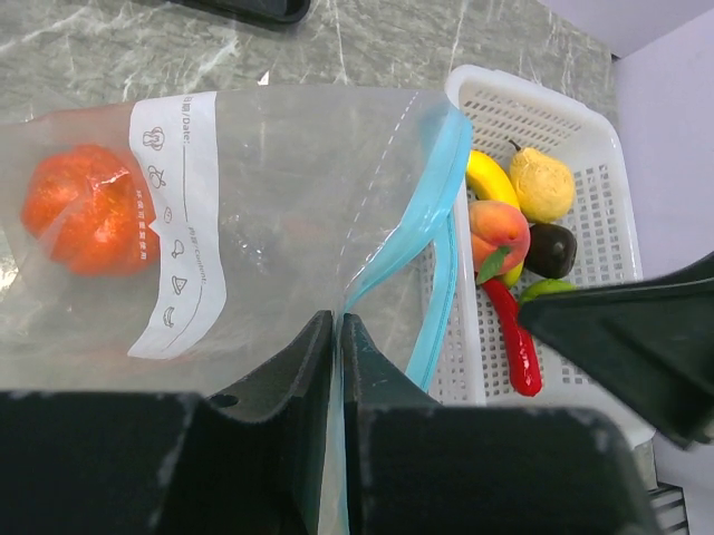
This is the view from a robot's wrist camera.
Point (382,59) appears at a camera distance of 466 mm.
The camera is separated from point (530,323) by 199 mm.
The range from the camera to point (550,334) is 195 mm.
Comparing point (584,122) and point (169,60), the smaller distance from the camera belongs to point (169,60).
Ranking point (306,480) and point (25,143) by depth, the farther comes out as point (25,143).
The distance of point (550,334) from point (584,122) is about 370 mm.
